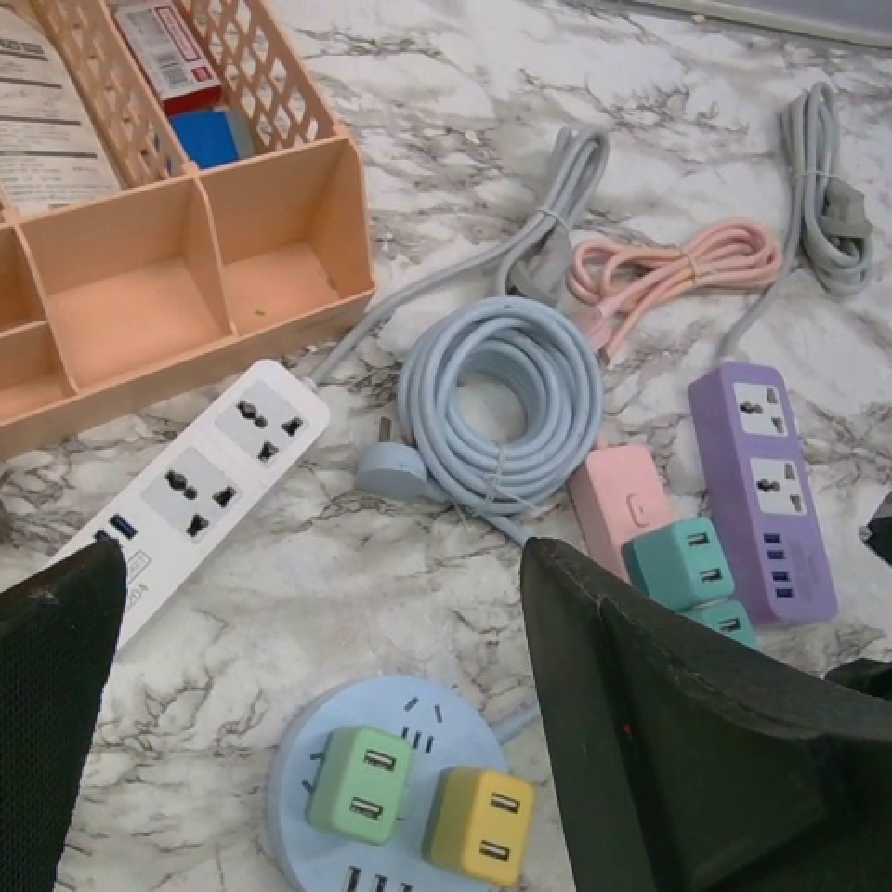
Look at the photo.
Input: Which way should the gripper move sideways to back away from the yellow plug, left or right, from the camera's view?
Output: left
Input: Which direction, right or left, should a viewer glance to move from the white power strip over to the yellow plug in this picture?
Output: right
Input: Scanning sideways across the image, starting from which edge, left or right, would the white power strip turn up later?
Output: right
